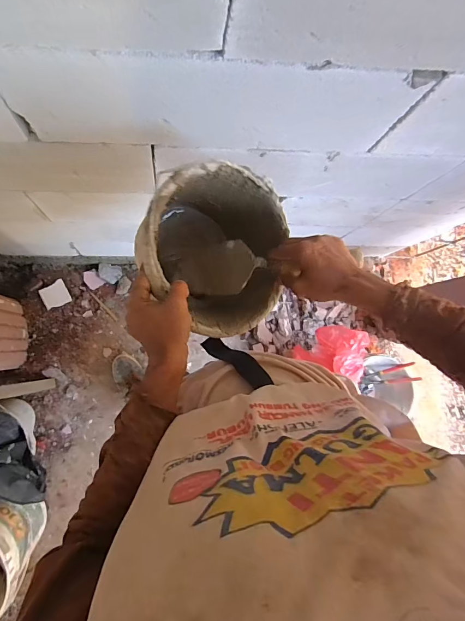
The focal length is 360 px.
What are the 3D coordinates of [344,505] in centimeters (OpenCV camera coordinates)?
(6.7, 11.9, 23.5)

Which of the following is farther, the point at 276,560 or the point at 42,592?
the point at 42,592

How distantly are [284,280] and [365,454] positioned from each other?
11.97 inches

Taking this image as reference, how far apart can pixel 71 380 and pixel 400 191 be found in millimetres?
1211

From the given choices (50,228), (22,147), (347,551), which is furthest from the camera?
(50,228)

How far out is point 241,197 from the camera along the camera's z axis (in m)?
0.562

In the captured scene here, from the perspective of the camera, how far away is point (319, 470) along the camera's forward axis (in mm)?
280

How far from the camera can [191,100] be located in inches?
20.12

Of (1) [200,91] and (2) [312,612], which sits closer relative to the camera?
(2) [312,612]

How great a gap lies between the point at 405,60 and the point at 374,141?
18.4cm

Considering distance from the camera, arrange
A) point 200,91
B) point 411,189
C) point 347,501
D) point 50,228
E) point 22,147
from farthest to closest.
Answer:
point 50,228
point 411,189
point 22,147
point 200,91
point 347,501

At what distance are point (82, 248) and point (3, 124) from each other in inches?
28.93

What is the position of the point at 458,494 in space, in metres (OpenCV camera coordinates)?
(0.132, 0.108, 0.233)

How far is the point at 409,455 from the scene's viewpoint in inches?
11.07

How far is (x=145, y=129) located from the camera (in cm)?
57.4

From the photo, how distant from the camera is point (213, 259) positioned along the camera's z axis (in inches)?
21.58

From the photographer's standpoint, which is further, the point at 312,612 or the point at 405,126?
the point at 405,126

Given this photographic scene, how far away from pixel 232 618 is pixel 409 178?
33.56 inches

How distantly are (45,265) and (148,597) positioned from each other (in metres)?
1.371

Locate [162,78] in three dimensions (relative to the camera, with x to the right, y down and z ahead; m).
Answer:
(-0.096, -0.311, 0.465)

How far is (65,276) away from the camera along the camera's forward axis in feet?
4.557

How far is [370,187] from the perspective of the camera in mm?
857

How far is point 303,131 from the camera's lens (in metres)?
0.612
